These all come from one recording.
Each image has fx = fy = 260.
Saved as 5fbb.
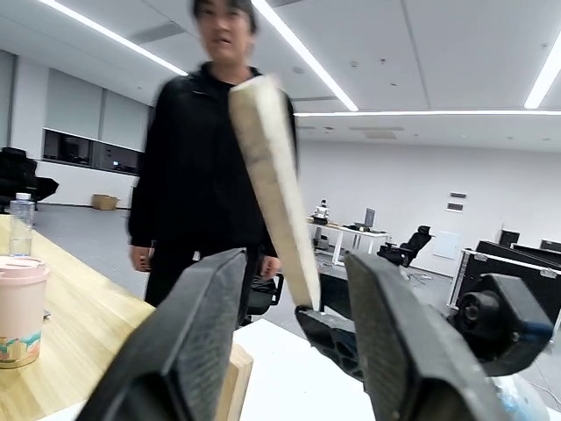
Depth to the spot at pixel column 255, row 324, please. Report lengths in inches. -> 28.9 in
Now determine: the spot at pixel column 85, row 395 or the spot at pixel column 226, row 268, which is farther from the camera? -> the spot at pixel column 85, row 395
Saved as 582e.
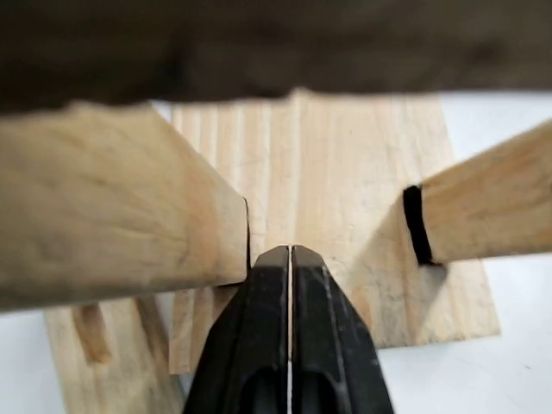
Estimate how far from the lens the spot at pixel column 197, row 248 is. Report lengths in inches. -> 2.7 in
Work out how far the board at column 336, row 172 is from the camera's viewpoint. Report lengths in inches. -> 5.1 in
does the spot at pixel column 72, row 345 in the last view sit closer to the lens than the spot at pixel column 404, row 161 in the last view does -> yes
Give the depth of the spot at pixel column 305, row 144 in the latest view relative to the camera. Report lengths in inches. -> 5.2 in
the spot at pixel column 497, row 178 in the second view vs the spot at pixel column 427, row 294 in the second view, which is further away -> the spot at pixel column 427, row 294 in the second view
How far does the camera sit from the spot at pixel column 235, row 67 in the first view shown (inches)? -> 34.6 in
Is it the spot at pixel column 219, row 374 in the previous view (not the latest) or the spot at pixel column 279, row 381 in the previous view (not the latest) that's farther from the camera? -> the spot at pixel column 279, row 381 in the previous view (not the latest)
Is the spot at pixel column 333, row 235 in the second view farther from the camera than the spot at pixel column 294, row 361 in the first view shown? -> no
